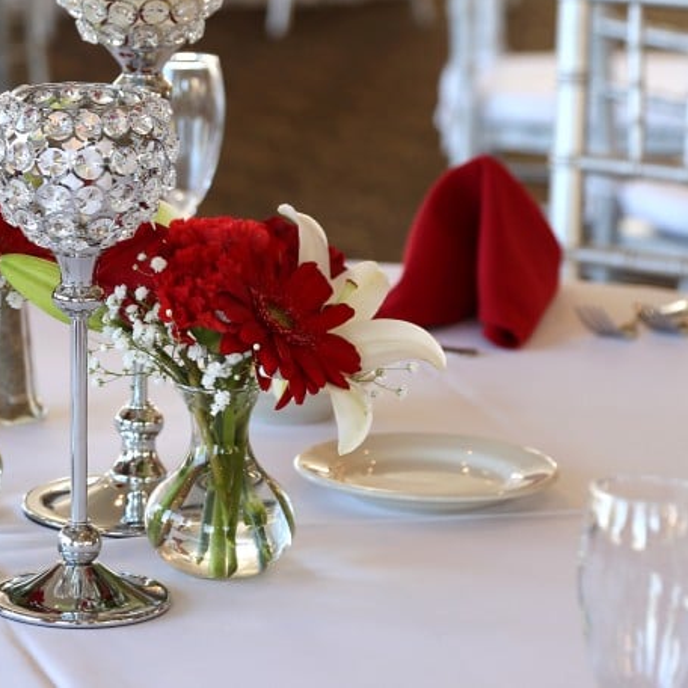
**At what distance from the camera does the bud vase seen at (219, 495) appear (centimetres)? No need to be exact. Don't use digits.**
one hundred eighty-two centimetres

**How far off is the red cloth napkin seen at (477, 255) from whoever took this picture (centimetres)? No need to be exact. Don't use digits.**
two hundred thirty-two centimetres

**Distance of pixel (130, 139) from the lens (centimetres)? No need to be exact. Don't use digits.**
one hundred sixty-eight centimetres

